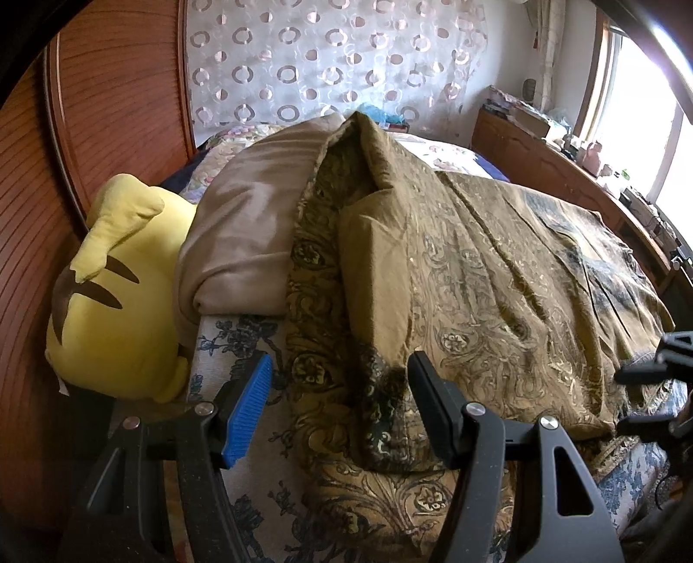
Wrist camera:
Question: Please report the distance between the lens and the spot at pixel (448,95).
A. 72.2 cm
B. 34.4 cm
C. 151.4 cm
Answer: C. 151.4 cm

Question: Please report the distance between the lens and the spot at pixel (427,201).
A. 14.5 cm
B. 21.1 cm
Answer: B. 21.1 cm

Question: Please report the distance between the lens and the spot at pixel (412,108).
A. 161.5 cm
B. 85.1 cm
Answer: A. 161.5 cm

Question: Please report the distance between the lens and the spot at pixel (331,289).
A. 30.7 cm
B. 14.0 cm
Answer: B. 14.0 cm

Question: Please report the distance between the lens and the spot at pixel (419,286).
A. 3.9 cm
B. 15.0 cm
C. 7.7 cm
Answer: B. 15.0 cm

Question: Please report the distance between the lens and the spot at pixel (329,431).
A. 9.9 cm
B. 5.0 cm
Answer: A. 9.9 cm

